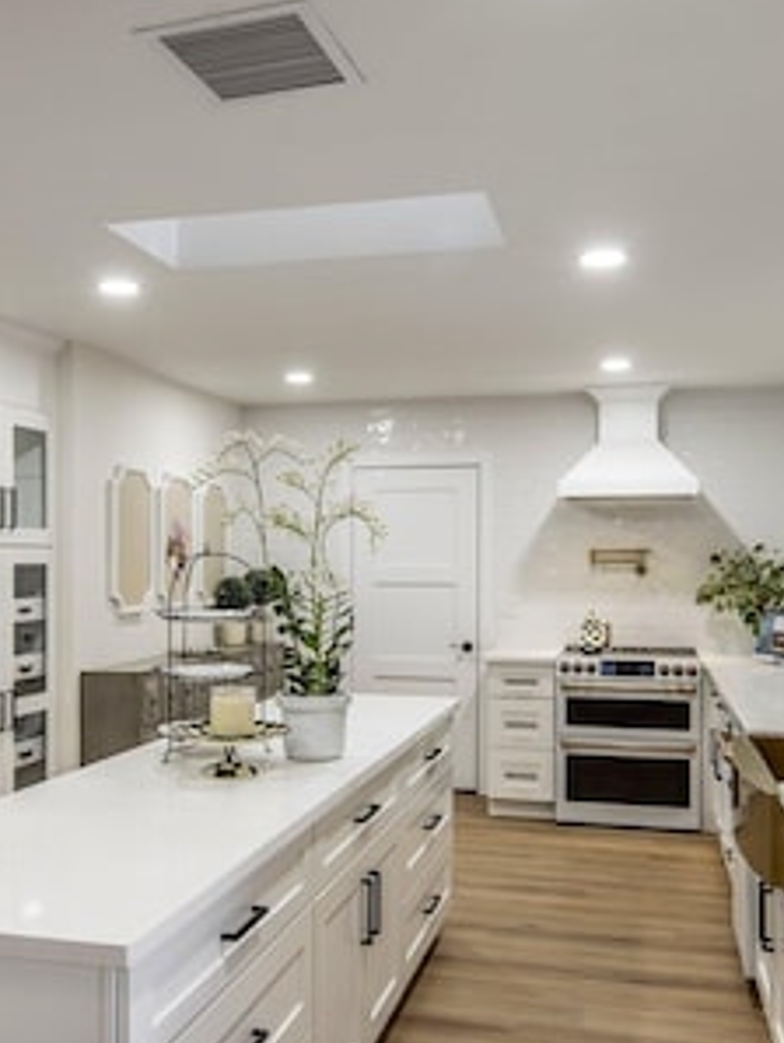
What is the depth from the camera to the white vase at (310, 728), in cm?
296.7
